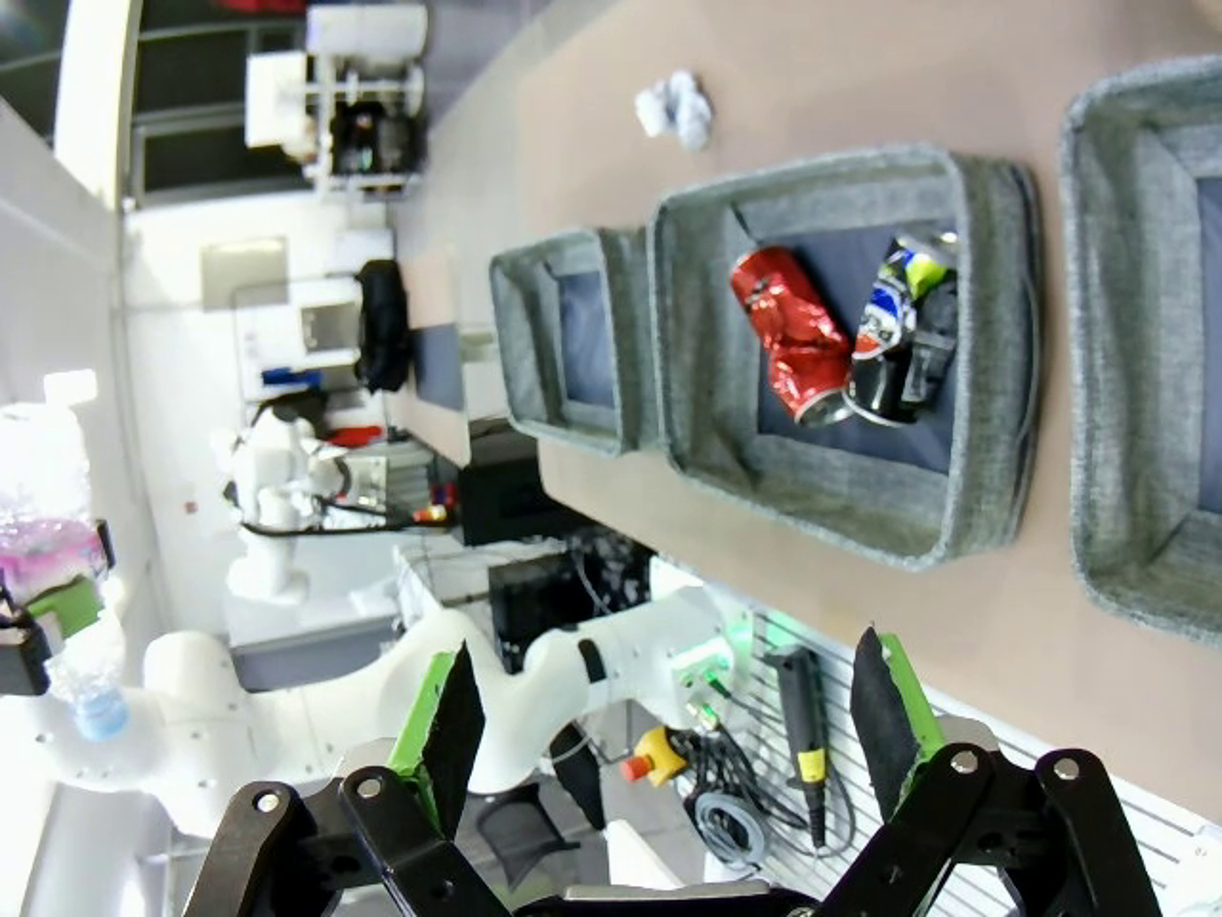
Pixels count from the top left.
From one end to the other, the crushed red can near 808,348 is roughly 12.9 cm.
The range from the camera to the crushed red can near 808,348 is 45.4 cm.
